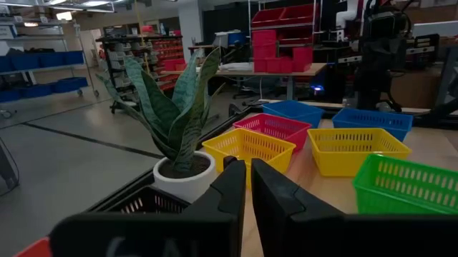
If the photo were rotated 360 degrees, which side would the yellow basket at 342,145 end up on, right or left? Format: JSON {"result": "right"}
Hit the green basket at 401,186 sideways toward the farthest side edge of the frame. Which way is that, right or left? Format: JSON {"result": "left"}
